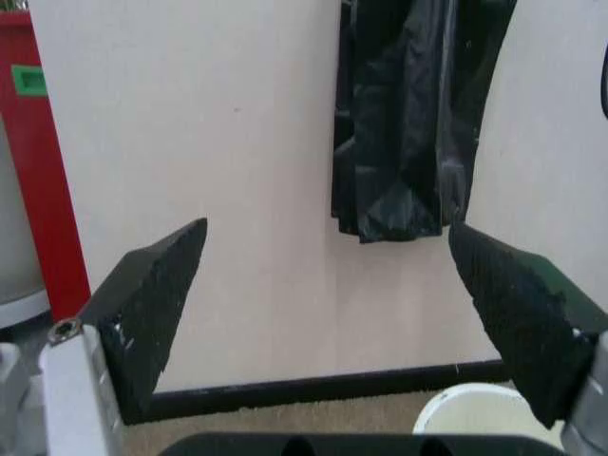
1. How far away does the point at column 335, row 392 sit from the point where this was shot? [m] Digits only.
0.719
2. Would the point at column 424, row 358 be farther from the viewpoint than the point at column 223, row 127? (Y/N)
Y
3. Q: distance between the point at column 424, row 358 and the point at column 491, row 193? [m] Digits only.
0.323
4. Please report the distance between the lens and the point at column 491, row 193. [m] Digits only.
0.615
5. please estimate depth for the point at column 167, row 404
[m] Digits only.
0.659
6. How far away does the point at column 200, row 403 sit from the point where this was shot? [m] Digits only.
0.671
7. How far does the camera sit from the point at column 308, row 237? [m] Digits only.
0.590
